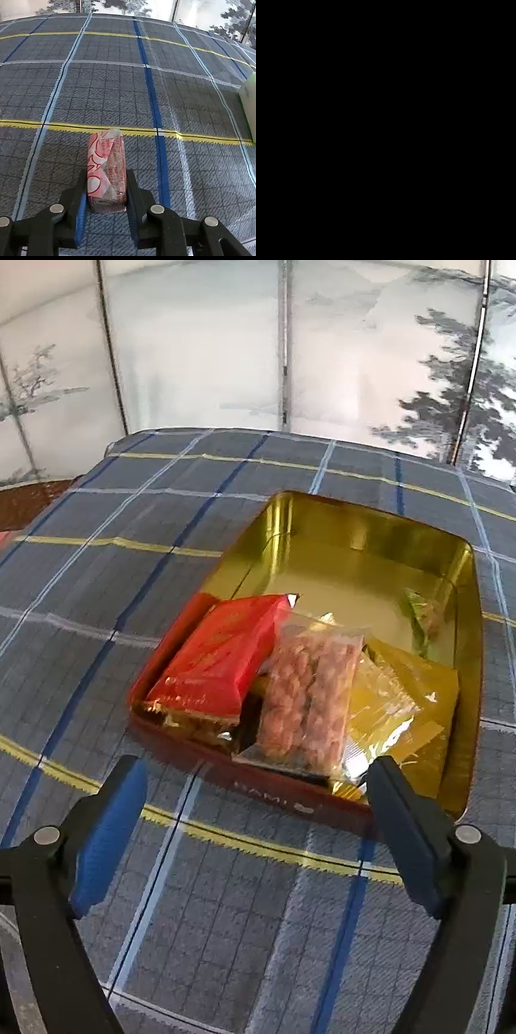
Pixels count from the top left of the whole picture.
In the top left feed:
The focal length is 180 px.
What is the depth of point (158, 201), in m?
0.12
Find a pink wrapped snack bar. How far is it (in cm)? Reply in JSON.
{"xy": [106, 159], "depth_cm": 10.6}
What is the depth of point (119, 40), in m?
0.28
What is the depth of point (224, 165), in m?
0.14
